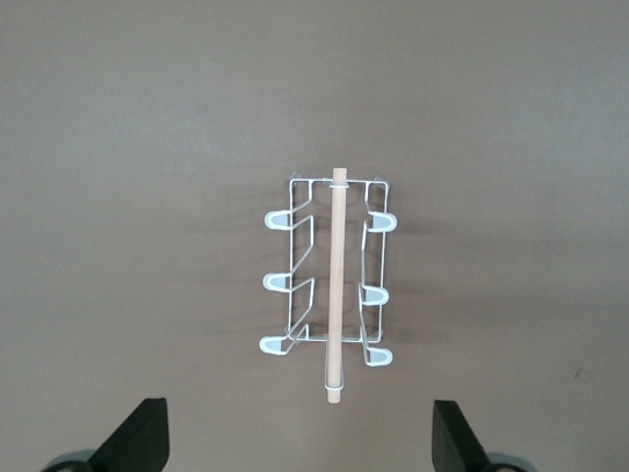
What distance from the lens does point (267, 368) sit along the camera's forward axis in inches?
26.28

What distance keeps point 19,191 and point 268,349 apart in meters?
0.445

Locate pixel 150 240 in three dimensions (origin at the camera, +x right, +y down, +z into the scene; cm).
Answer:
(-23.5, 0.7, 65.2)

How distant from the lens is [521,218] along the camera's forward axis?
616 mm

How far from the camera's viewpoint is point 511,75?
1.947 ft

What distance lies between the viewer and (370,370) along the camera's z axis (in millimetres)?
658

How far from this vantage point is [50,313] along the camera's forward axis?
2.217ft

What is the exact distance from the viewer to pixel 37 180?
65.0 centimetres

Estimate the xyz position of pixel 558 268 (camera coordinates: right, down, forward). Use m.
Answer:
(0.346, 0.046, 0.622)

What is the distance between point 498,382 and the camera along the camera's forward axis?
649mm

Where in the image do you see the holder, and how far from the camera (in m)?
[337, 346], 0.471 m

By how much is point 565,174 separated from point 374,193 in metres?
0.263

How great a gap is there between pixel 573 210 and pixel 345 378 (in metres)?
0.403

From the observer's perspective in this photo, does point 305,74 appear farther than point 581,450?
No

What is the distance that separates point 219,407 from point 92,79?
50.4cm

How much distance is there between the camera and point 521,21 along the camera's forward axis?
1.917 ft

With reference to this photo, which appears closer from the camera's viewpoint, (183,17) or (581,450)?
(183,17)
